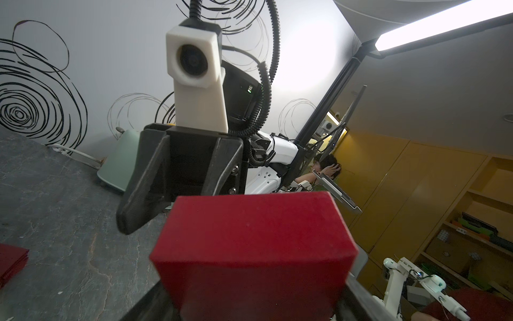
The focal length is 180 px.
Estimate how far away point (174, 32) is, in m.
0.122
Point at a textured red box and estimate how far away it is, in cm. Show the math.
Pixel: (250, 256)
Opposite edges: (150, 256), (355, 256)
Apparent span = 355 - 150 = 205 px
Actual span ≈ 8.3 cm
Distance = focal length × actual span / apparent span = 180 × 8.3 / 205 = 7.3 cm
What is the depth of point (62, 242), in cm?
32.6
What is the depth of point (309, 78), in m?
0.738
